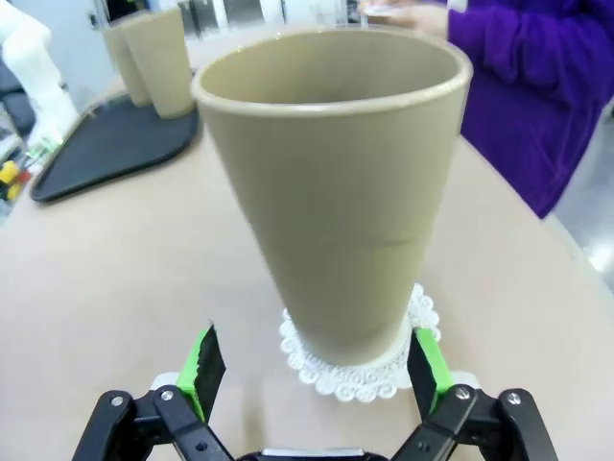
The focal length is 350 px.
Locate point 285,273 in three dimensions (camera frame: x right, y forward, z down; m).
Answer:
(-0.010, 0.127, 0.012)

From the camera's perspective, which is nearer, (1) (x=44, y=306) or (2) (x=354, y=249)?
(2) (x=354, y=249)

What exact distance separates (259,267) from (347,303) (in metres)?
0.127

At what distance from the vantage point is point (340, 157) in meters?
0.076

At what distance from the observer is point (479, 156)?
31.5cm

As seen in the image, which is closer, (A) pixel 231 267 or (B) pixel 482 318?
(B) pixel 482 318

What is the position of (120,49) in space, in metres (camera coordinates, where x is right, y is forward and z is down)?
(-0.307, 0.440, -0.304)

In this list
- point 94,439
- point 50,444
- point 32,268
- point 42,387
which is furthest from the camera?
point 32,268

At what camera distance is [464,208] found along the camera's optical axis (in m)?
0.263

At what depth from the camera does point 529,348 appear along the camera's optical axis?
6.91 inches

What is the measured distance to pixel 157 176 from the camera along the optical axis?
353 mm

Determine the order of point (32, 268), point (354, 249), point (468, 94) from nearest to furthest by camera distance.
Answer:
point (354, 249), point (32, 268), point (468, 94)

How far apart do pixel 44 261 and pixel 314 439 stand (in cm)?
31.2

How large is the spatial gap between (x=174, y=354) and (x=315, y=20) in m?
4.349

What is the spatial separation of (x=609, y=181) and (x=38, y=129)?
286.9 cm

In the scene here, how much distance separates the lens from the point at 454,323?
0.197 metres

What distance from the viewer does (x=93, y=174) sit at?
375mm

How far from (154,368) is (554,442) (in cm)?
24.5

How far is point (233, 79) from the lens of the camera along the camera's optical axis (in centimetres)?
11.7

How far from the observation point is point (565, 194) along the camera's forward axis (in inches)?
63.74

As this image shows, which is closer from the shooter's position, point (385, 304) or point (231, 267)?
point (385, 304)

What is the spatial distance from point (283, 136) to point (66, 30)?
14.983 ft

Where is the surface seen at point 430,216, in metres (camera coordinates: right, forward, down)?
(0.038, 0.108, -0.007)
